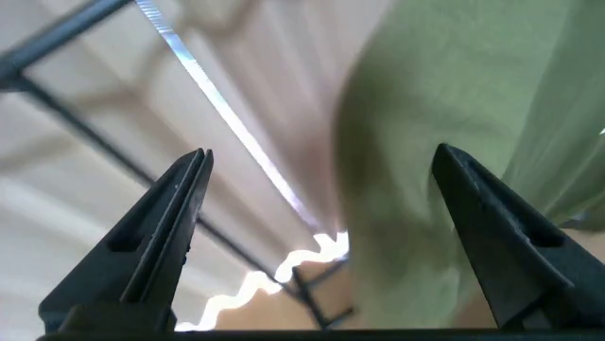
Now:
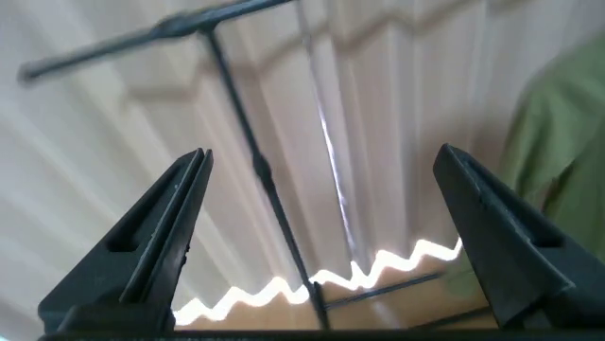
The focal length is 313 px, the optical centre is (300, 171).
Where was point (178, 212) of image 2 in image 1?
on the gripper
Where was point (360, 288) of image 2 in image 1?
[334, 258]
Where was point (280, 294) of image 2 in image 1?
[260, 288]
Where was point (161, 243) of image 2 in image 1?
on the gripper
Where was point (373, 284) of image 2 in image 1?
[346, 250]
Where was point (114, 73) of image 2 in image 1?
out of view
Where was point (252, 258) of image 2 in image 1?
[218, 269]
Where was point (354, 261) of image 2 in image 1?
[319, 234]
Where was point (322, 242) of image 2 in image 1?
[282, 229]
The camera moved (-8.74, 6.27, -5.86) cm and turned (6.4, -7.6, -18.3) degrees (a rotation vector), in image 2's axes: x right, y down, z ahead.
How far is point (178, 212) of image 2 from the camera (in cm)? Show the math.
Match in image 1: it moves with the camera, so can't triangulate
Estimated depth ≈ 12.4 cm
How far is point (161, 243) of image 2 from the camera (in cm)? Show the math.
Match in image 1: it moves with the camera, so can't triangulate
Estimated depth ≈ 11.0 cm
